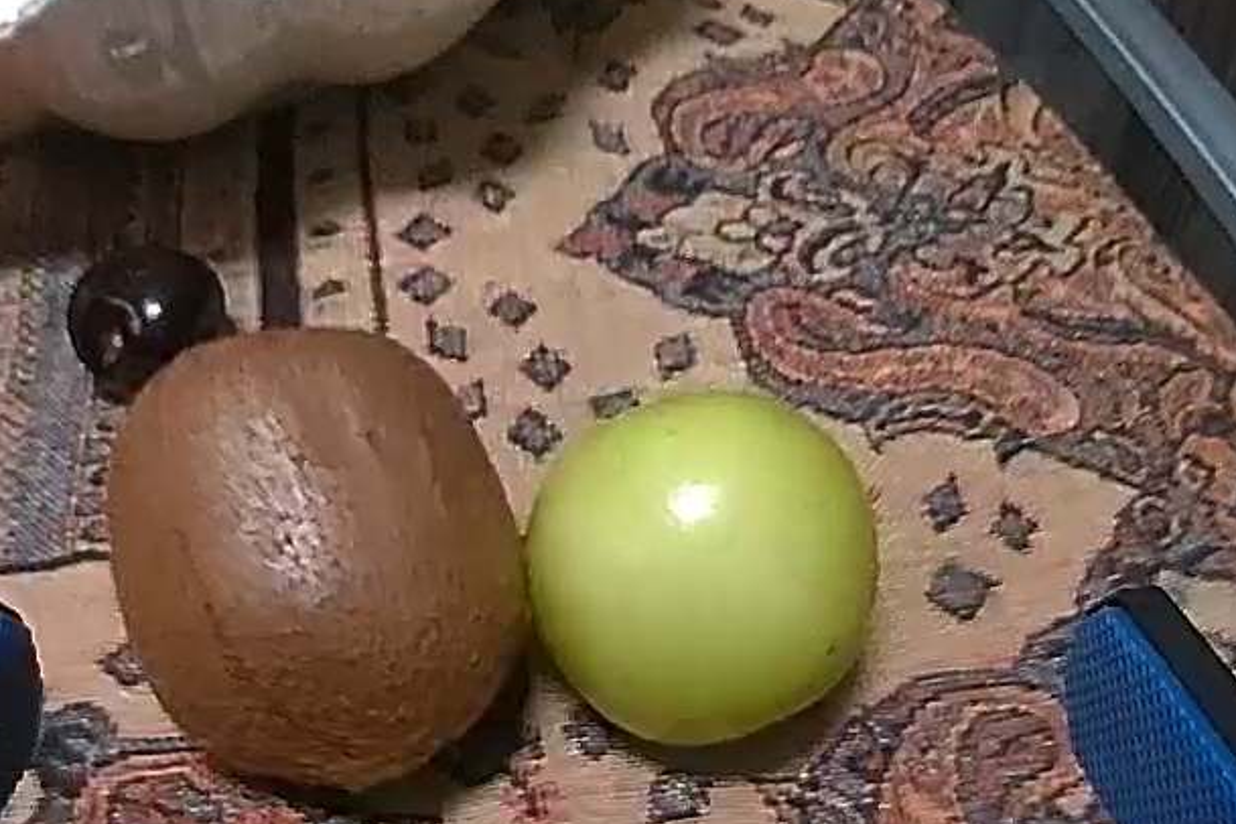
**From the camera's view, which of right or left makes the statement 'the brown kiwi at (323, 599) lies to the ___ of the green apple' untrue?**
Right.

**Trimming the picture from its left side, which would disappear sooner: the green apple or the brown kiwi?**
The brown kiwi.

